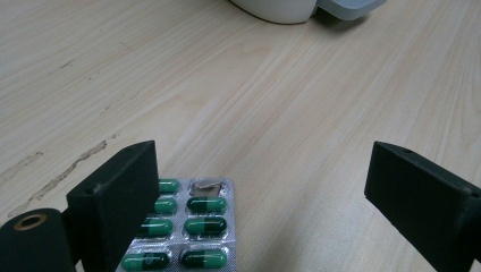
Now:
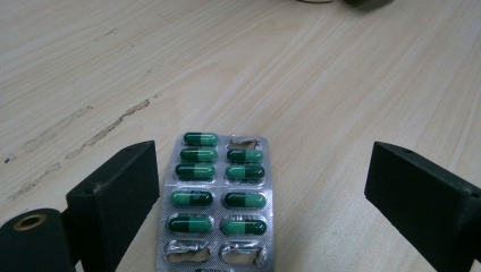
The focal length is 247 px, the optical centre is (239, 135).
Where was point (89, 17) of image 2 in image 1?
[43, 48]
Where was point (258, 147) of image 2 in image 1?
[222, 192]
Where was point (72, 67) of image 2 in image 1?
[21, 107]
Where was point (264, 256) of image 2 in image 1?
out of view
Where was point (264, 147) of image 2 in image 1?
[229, 191]
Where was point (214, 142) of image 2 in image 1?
[175, 188]
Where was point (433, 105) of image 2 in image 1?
[407, 131]
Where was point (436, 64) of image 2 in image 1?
[408, 84]
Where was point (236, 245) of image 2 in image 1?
out of view
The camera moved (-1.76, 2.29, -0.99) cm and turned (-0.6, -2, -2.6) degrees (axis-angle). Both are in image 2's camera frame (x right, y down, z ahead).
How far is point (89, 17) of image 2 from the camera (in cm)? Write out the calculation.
Same point in image 1: (43, 48)
Lens distortion: small
With the camera's turn undone = (43, 48) rotated by (0.6, 2, 2.6) degrees = (60, 39)
Shift in x = 60 - 89 = -29 px
Pixels from centre = 60 - 239 = -179 px
Depth = (focal length · move right - pixels from centre · move ahead) / shift = (247 · (-1.76) - (-179) · (-0.99)) / (-29) = (-434.72 - 177.21) / (-29) = -611.93 / (-29) = 21.1 cm
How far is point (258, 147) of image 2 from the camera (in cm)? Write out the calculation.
Same point in image 1: (222, 192)
Lens distortion: small
With the camera's turn undone = (222, 192) rotated by (0.6, 2, 2.6) degrees = (228, 189)
Shift in y = 189 - 147 = 42 px
Pixels from centre = 189 - 135 = 54 px
Depth = (focal length · move down - pixels from centre · move ahead) / shift = (247 · 2.29 - 54 · (-0.99)) / 42 = (565.63 - (-53.46)) / 42 = 619.09 / 42 = 14.7 cm
